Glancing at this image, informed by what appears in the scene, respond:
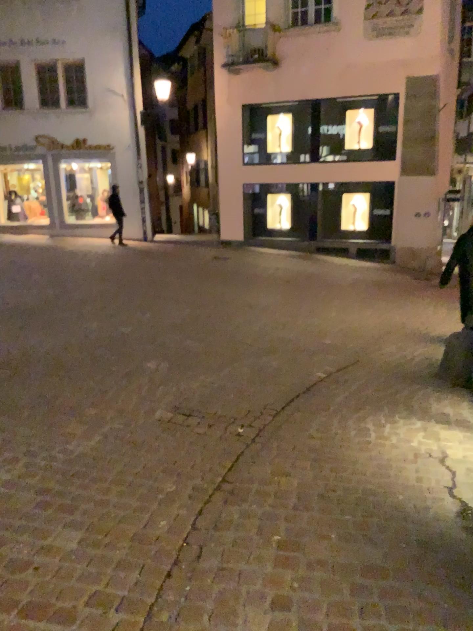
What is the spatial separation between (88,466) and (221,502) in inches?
29.5

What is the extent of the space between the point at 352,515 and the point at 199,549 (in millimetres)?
696

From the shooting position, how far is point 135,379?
4117 mm

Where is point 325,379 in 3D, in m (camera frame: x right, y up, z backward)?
(0.75, -0.59, -4.43)

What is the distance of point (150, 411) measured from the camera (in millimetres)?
3512

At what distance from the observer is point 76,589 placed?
1843 millimetres

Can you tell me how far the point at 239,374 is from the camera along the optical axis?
443cm

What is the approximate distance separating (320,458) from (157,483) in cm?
91

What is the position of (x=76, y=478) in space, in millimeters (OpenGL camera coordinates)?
(-777, -828, -2582)

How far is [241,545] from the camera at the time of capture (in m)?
2.12

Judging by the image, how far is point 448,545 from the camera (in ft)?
6.90

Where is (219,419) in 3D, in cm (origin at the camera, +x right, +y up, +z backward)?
(-11, -73, -348)

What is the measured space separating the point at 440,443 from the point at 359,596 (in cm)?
153

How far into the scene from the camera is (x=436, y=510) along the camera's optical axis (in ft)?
7.75

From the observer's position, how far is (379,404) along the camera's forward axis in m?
3.83

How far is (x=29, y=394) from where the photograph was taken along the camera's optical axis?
12.1ft

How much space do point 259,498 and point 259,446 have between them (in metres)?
0.61
